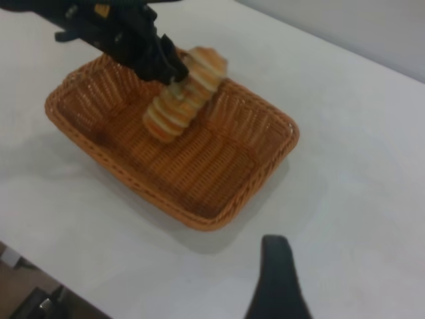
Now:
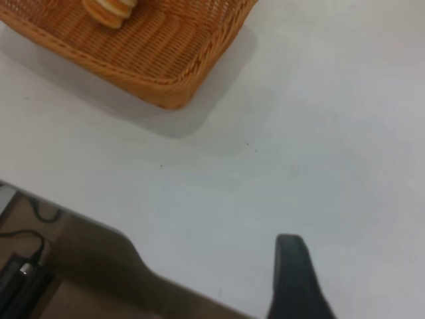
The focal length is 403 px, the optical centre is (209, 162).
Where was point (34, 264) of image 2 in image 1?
[54, 301]
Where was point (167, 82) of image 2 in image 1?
[206, 222]
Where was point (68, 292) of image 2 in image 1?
out of view
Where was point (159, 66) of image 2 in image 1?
[199, 183]
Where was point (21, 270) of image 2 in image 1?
[41, 305]
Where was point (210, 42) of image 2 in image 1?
[248, 186]
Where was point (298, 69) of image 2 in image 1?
[324, 200]
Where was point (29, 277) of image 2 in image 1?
[48, 313]
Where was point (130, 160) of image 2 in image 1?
[163, 271]
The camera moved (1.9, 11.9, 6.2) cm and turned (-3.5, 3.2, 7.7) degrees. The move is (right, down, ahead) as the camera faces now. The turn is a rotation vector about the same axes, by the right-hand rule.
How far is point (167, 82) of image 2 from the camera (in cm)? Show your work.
Same point in image 1: (206, 222)
Lens distortion: small
With the camera's turn undone = (206, 222) rotated by (3.5, -3.2, -7.7) degrees = (190, 199)
Parallax in y = 199 - 82 = 117 px
Pixels from centre = 199 - 162 = 37 px
Depth = (focal length · move down - pixels from centre · move ahead) / parallax = (403 · 11.9 - 37 · 6.2) / 117 = (4795.7 - 229.4) / 117 = 4566.3 / 117 = 39.0 cm
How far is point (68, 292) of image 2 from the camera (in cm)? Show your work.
Same point in image 1: out of view, so can't triangulate
Estimated depth ≈ 120.4 cm
